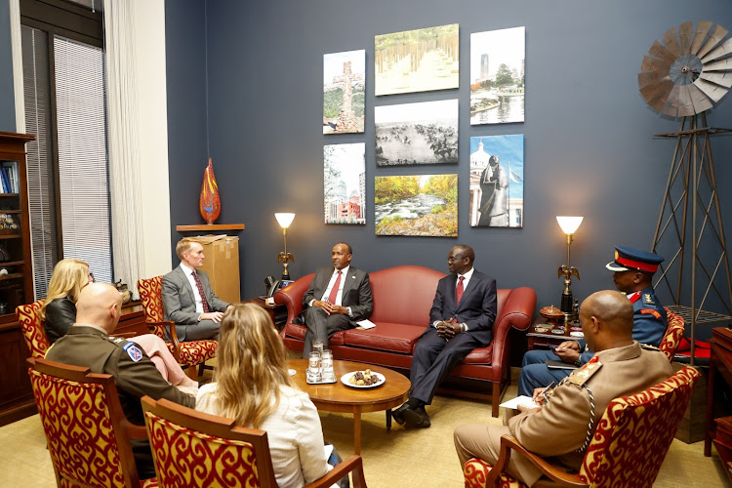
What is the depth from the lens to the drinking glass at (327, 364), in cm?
367.2
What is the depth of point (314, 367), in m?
3.646
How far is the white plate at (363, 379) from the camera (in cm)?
363.1
